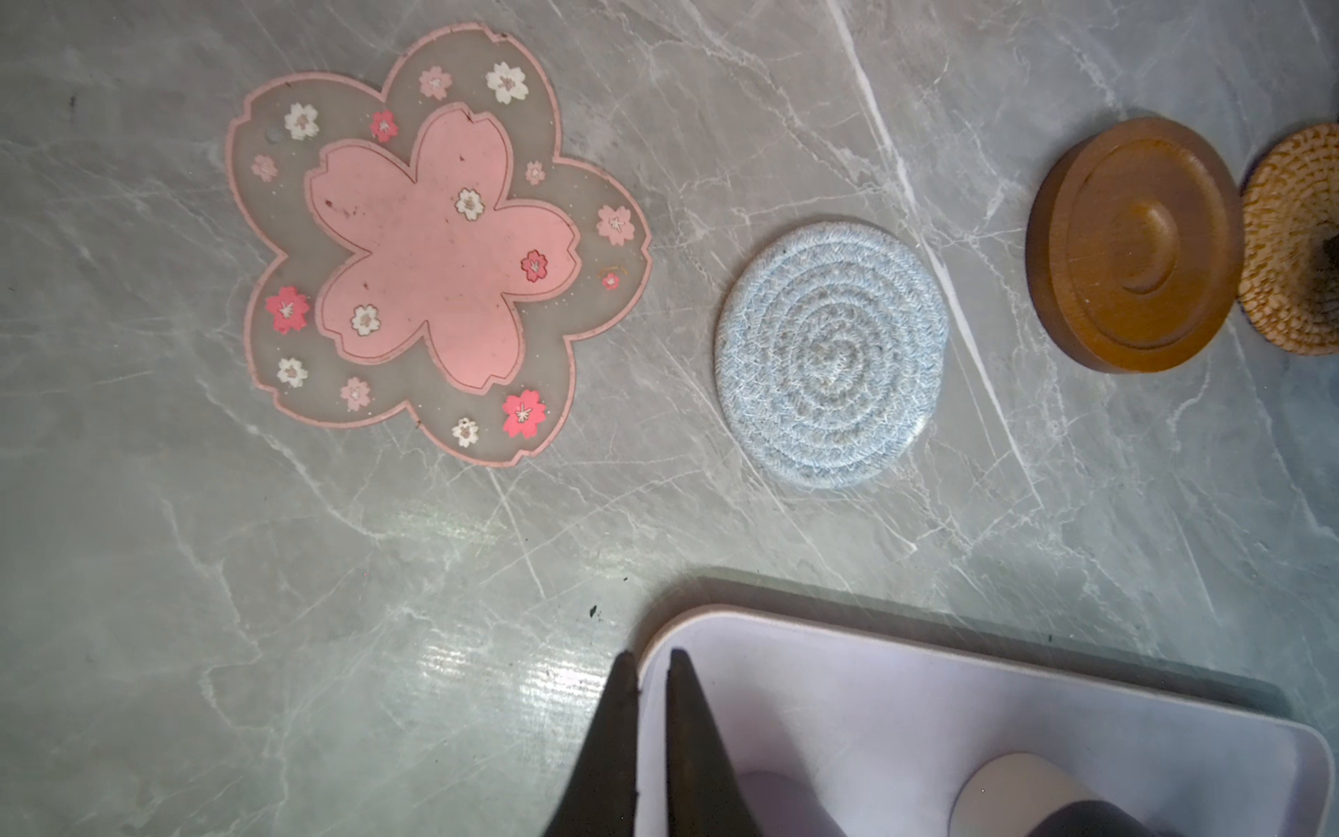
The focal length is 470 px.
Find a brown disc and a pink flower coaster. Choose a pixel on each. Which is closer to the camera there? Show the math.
Brown disc: pixel (1137, 210), depth ~ 22.3 cm
Pink flower coaster: pixel (457, 245), depth ~ 18.1 cm
Compare the depths: 18.1 < 22.3
Answer: pink flower coaster
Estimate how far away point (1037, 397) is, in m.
0.224
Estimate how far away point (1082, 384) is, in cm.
22.8
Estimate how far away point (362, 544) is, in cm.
18.3
